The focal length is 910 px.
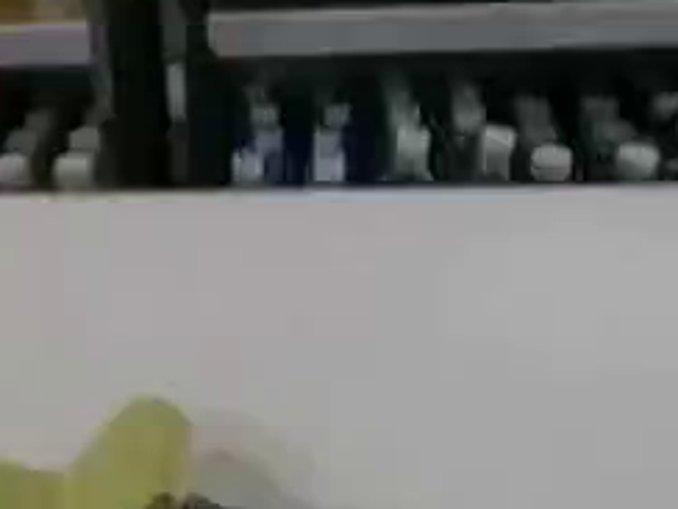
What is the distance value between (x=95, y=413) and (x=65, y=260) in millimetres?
95

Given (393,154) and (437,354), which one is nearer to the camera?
(437,354)

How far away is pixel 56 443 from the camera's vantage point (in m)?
0.266

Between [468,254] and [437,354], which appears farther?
[468,254]

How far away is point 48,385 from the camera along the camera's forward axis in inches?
11.39

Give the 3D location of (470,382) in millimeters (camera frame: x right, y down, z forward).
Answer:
(41, 42, 303)

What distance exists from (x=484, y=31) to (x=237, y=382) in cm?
63.9

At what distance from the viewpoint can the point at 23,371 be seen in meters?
0.294

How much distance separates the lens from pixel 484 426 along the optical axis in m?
0.285

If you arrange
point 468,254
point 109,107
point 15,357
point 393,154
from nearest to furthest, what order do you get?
point 15,357, point 468,254, point 109,107, point 393,154

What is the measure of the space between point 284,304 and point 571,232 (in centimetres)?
12.3

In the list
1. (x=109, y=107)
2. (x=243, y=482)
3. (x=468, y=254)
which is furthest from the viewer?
(x=109, y=107)

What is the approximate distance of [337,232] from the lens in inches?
14.94

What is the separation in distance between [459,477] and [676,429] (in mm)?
70

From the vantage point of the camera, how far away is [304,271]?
0.354 metres

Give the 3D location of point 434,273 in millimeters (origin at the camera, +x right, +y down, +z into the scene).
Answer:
(34, 8, 355)

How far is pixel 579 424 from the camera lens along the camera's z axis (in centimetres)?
28.8

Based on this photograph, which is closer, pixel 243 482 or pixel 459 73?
pixel 243 482

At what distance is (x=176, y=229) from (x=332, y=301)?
3.17 inches

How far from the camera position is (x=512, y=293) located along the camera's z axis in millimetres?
346

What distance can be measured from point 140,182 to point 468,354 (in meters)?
0.552

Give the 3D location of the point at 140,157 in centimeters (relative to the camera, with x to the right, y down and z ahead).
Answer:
(-17.9, -8.7, 80.6)

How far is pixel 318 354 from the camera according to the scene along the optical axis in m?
0.310
